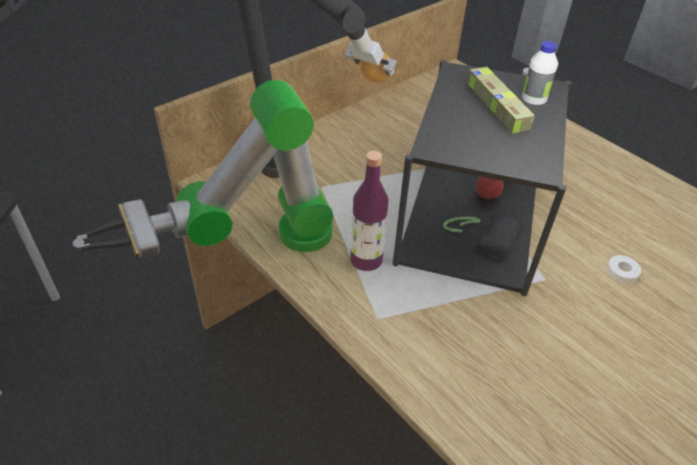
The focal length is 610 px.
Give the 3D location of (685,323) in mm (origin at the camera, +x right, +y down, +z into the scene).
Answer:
(727, 197, 1317)

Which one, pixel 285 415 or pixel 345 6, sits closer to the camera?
pixel 345 6

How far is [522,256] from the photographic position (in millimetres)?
1423

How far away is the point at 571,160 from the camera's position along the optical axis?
5.637ft

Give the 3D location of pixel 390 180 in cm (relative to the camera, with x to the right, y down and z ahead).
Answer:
(11.1, -13.9, 162.7)

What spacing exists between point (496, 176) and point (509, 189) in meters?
0.447

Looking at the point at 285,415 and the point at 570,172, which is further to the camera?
the point at 285,415

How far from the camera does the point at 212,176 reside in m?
1.279

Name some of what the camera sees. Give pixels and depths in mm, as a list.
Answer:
- box [500,99]: 1284 mm

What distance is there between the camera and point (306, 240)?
1.413m

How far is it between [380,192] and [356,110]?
680 mm

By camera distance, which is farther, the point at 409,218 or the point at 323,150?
the point at 323,150

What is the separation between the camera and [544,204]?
62.27 inches

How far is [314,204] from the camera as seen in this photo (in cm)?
134.8

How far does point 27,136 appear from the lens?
9.105ft

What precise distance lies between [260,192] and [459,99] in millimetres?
562

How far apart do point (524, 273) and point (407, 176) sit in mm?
386

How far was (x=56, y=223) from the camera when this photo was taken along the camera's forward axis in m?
2.380
